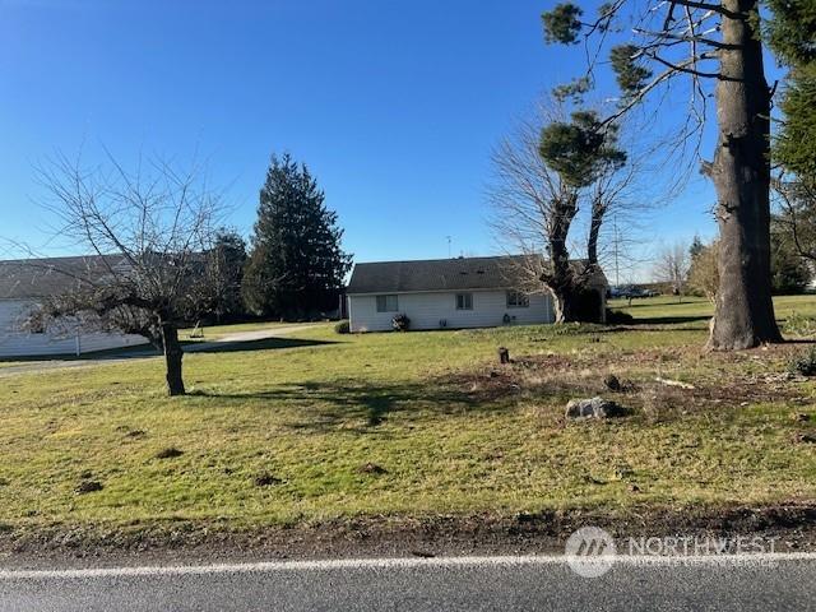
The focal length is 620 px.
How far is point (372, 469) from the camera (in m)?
6.043
